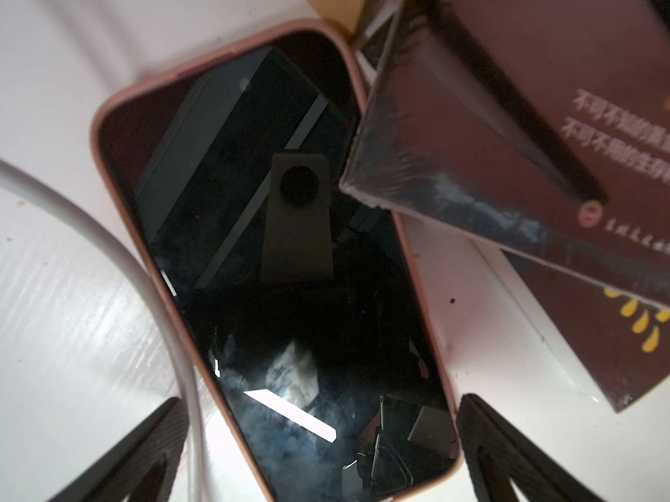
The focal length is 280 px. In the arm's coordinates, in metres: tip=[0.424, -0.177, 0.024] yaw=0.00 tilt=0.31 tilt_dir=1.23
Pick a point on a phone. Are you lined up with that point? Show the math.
Phone: pixel (279, 269)
Spot straight below the gripper: (322, 405)
Offset right in the picture ≈ -0.013 m
Offset up in the picture ≈ 0.045 m
Picture right, in the arm's axes = (cos(yaw), sin(yaw)) = (cos(0.00), sin(0.00)) = (1.000, 0.000)
Picture up, in the arm's axes = (-sin(yaw), cos(yaw)) = (0.000, 1.000)
Move = offset right × picture right + offset up × picture up = -0.013 × (1.000, 0.000) + 0.045 × (0.000, 1.000) = (-0.013, 0.045) m
New position = tip + move = (0.424, -0.177) + (-0.013, 0.045) = (0.411, -0.132) m
Distance to move = √((-0.013)² + 0.045²) = 0.047 m
Lined up (within 0.02 m)? 0.047 ≥ 0.02, so no
